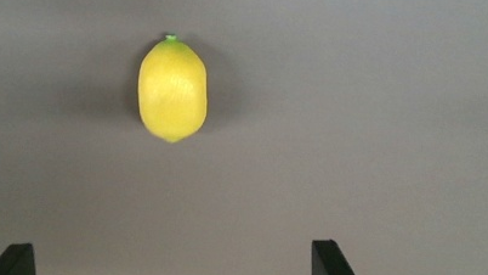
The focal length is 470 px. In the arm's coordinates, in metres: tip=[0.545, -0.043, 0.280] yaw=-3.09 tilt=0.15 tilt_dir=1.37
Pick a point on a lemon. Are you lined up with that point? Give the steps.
Lemon: at (171, 77)
Where the gripper would land: (200, 72)
Offset right in the picture: about -0.023 m
Offset up in the picture: about -0.001 m
Picture right, in the arm's axes = (cos(yaw), sin(yaw)) = (cos(-3.09), sin(-3.09)) = (-0.999, -0.052)
Picture up, in the arm's axes = (-sin(yaw), cos(yaw)) = (0.052, -0.999)
Move = offset right * picture right + offset up * picture up = -0.023 * (-0.999, -0.052) + (-0.001) * (0.052, -0.999) = (0.023, 0.002) m
New position = tip + move = (0.545, -0.043) + (0.023, 0.002) = (0.568, -0.041) m
Distance to move = sqrt(0.023^2 + 0.002^2) = 0.023 m
Lined up (within 0.02 m)? 0.023 >= 0.02, so no
